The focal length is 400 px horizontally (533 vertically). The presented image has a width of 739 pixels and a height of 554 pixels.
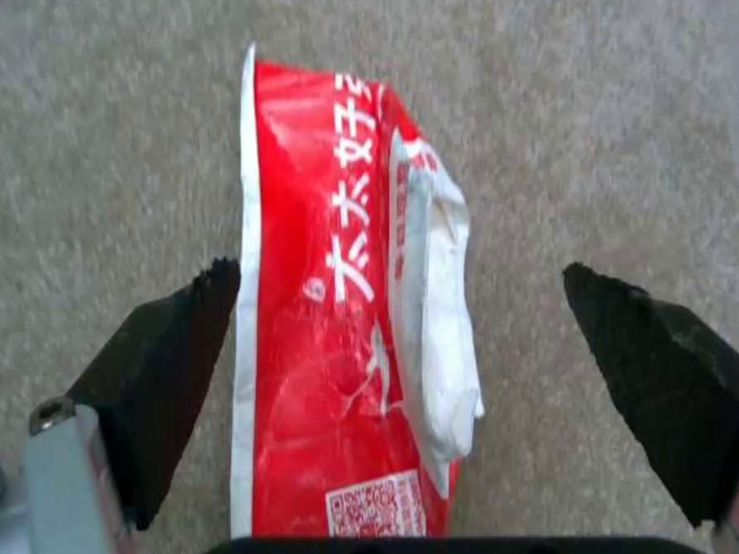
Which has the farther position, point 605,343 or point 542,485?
point 542,485

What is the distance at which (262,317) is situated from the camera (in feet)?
0.533

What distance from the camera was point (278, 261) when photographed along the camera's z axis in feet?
0.555

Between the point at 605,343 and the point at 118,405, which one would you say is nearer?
the point at 118,405

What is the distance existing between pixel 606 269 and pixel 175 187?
0.225 metres

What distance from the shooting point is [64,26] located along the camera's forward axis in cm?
17.3

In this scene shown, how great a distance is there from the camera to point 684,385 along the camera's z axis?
8.5 cm

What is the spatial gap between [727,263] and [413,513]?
0.796 ft

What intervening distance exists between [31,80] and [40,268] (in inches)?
2.43

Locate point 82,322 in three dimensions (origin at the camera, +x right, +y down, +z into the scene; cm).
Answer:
(-10.8, 1.3, 15.1)

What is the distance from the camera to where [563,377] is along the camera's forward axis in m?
0.202

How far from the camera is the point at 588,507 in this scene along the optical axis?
19.0 centimetres

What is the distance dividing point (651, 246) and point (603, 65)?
0.095 meters

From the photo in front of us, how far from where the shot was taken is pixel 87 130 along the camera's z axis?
0.166 metres

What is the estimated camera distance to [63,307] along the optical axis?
150 mm

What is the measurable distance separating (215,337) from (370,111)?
0.116 m

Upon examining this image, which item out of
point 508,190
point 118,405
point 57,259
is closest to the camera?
point 118,405

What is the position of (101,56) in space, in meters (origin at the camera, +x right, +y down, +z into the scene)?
(-0.117, -0.072, 0.175)

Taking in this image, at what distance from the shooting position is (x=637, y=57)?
27.3cm

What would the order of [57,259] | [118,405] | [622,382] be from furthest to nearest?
[57,259] → [622,382] → [118,405]

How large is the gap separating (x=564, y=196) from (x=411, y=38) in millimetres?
110

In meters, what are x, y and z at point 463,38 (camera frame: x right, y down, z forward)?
(0.055, -0.105, 0.234)

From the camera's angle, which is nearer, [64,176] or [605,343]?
[605,343]
